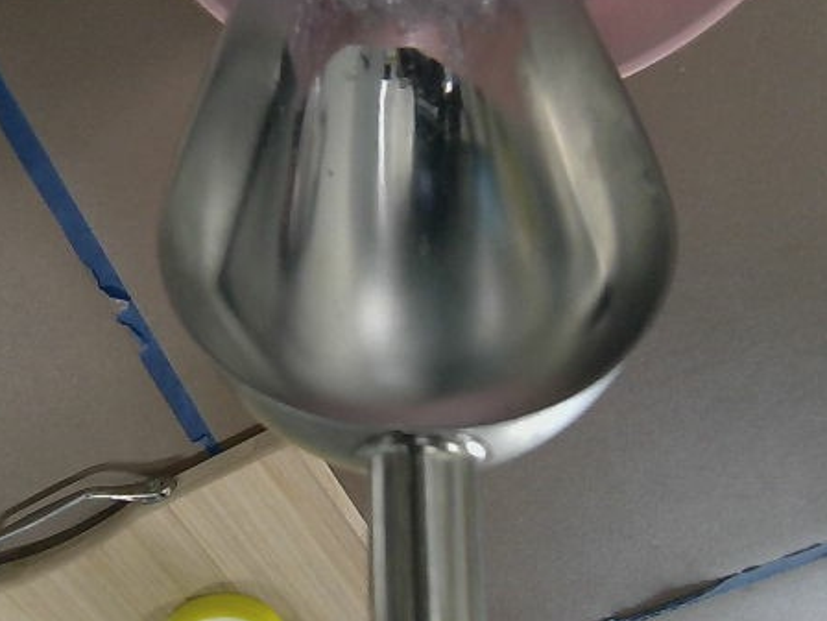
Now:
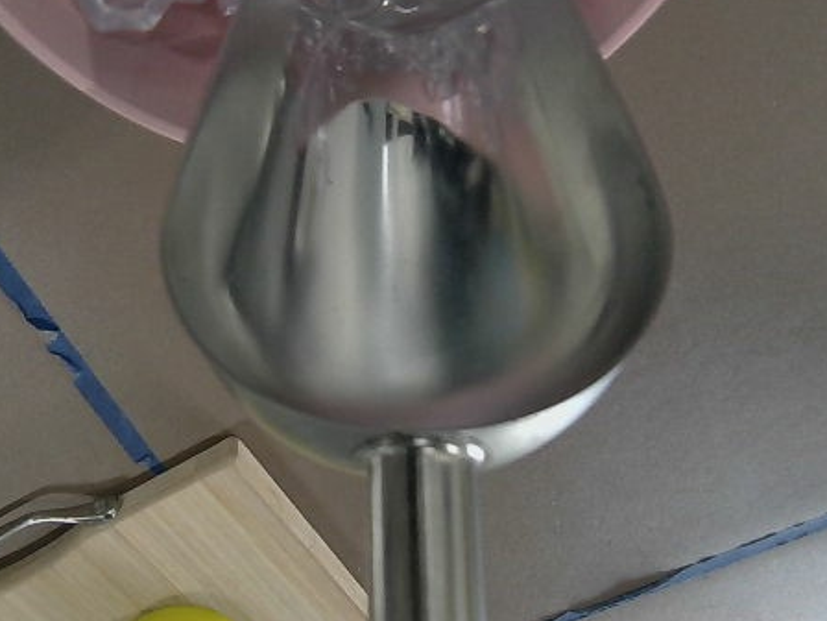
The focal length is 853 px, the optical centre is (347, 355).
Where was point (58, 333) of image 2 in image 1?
[129, 303]
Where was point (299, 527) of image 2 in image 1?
[352, 515]
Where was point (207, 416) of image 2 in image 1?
hidden
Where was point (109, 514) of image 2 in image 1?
[163, 493]
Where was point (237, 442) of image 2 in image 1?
hidden
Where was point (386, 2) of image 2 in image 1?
moved
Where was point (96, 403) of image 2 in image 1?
[160, 378]
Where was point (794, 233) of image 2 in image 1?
out of view
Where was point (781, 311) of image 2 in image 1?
out of view
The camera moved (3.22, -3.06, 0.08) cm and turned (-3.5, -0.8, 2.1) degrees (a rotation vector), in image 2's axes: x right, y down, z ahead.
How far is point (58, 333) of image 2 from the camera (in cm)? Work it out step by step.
In image 1: (129, 303)
Lens distortion: small
Corrected for the turn = (129, 303) rotated by (3.5, 0.8, -2.1) degrees = (138, 259)
Disparity in x = 138 − 58 = 80 px
Pixels from centre = 138 − 347 = -209 px
Depth = (focal length × move right − pixels from centre × move ahead) ÷ disparity = (853 × 3.22 − (-209) × 0.08) ÷ 80 = (2746.66 − (-16.72)) ÷ 80 = 2763.38 ÷ 80 = 34.5 cm
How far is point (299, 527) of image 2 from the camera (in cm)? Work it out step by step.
In image 1: (352, 515)
Lens distortion: small
Corrected for the turn = (352, 515) rotated by (3.5, 0.8, -2.1) degrees = (369, 461)
Disparity in x = 369 − 299 = 70 px
Pixels from centre = 369 − 347 = 22 px
Depth = (focal length × move right − pixels from centre × move ahead) ÷ disparity = (853 × 3.22 − 22 × 0.08) ÷ 70 = (2746.66 − 1.76) ÷ 70 = 2744.9 ÷ 70 = 39.2 cm
